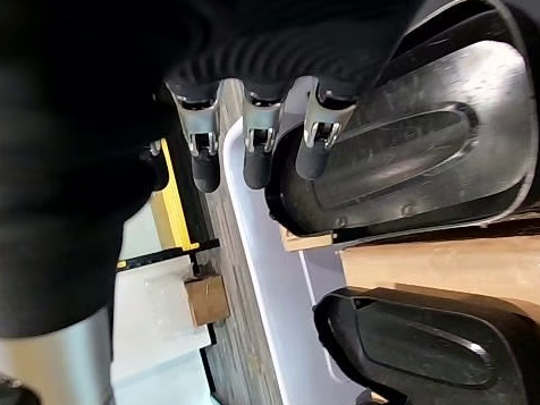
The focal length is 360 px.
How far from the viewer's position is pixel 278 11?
0.217ft

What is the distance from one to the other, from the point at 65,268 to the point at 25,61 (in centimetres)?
3.0

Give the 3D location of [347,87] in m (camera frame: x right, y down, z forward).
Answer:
(0.020, -0.030, 0.100)

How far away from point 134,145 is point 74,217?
1.5 cm

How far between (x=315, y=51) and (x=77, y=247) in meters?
0.060

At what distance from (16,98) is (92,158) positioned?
1.2cm

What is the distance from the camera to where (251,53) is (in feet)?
0.247

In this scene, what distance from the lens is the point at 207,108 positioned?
0.449ft

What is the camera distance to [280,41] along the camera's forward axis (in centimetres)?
7.4

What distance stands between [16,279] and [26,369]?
1.9 centimetres

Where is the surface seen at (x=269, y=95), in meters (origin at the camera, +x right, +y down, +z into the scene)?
(-0.001, -0.037, 0.130)

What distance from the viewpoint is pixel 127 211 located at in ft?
0.204

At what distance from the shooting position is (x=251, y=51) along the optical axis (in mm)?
74

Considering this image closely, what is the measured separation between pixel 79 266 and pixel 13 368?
0.91 inches

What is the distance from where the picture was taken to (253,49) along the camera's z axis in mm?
74

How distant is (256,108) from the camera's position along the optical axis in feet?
0.471

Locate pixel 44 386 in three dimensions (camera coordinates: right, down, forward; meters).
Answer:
(-0.042, 0.034, 0.061)

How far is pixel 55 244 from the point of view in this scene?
53 millimetres
